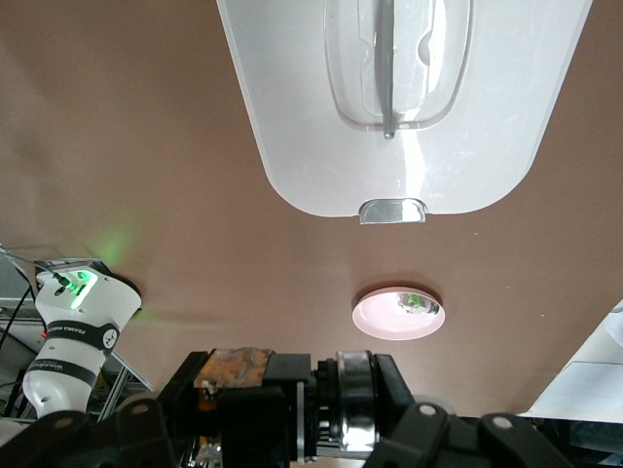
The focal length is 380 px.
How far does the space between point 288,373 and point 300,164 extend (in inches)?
9.03

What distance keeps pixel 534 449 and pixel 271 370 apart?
84 millimetres

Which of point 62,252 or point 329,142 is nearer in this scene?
point 329,142

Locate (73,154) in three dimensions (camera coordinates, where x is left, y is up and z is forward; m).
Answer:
(0.354, 0.123, 0.549)

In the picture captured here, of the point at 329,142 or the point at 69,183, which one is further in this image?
the point at 69,183

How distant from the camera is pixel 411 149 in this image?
1.029 feet

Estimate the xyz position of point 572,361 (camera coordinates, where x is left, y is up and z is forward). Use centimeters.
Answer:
(-59.4, -28.3, 86.1)

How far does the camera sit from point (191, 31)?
0.41m

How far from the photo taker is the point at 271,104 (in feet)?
0.97

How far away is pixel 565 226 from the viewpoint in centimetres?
56.2

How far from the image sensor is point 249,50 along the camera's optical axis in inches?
10.52

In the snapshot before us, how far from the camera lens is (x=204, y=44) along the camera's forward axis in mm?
416

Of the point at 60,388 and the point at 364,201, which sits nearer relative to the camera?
the point at 364,201

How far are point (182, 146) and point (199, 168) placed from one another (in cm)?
3.9

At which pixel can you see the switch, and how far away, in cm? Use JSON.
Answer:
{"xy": [393, 212], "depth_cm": 36.4}

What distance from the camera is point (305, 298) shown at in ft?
2.52

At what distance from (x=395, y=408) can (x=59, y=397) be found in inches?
29.04

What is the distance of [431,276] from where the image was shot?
0.68m
